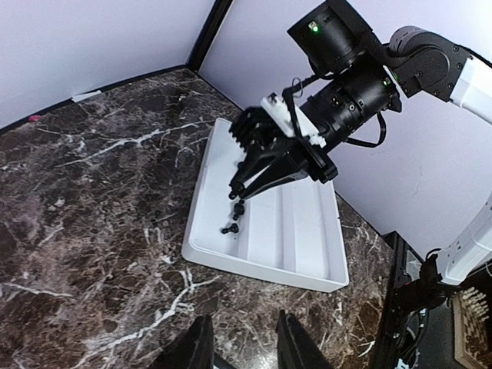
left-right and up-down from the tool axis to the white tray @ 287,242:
right: 0.07 meters, down: 0.17 meters
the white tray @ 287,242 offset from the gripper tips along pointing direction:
0.28 meters
